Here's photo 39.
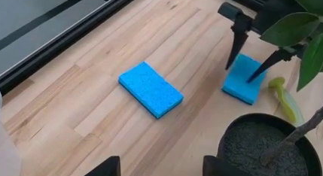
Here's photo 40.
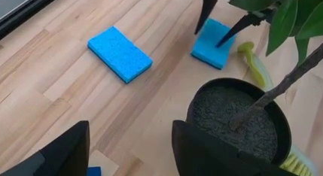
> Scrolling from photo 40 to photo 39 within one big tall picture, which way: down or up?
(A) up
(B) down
A
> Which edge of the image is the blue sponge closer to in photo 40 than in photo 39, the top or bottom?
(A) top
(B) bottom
A
